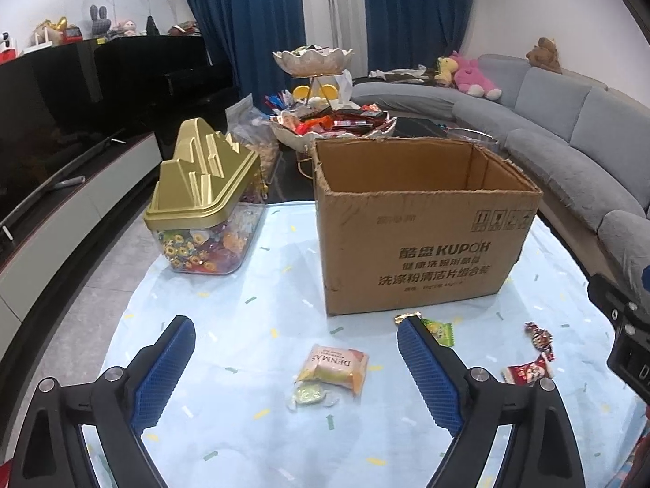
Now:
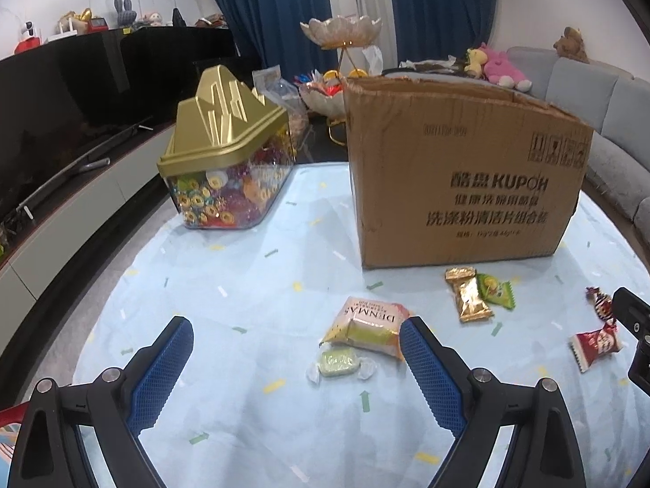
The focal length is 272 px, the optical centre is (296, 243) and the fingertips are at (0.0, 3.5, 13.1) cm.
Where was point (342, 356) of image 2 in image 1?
[311, 390]
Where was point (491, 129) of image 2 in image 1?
[437, 214]
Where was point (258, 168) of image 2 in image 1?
[235, 219]
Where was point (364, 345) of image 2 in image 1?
[328, 381]
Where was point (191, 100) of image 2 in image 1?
[172, 161]
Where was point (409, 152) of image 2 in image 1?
[364, 237]
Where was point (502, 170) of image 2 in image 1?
[446, 242]
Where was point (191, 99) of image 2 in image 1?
[172, 160]
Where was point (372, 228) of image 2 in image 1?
[334, 289]
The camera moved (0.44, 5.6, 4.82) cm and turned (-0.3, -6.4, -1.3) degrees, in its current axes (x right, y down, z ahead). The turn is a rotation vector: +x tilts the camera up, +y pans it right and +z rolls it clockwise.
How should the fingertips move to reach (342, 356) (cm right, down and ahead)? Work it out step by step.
In image 1: (311, 390)
Lens distortion: too large to triangulate
Estimated depth ≈ 16.8 cm
Right of the camera ≈ 3.0 cm
Down from the camera ≈ 7.5 cm
Offset = (right, down, depth) - fingertips = (3.0, 7.5, 16.8) - (0.0, 3.5, 13.1) = (3.0, 4.0, 3.7) cm
If I closed now, would that point be between the fingertips? no
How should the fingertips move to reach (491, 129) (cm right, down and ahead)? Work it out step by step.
In image 1: (437, 214)
Lens distortion: too large to triangulate
Estimated depth ≈ 13.9 cm
Right of the camera ≈ 13.5 cm
Down from the camera ≈ -7.9 cm
Offset = (right, down, depth) - fingertips = (13.5, -7.9, 13.9) - (0.0, 3.5, 13.1) = (13.5, -11.4, 0.8) cm
If I closed now, would that point be between the fingertips? no
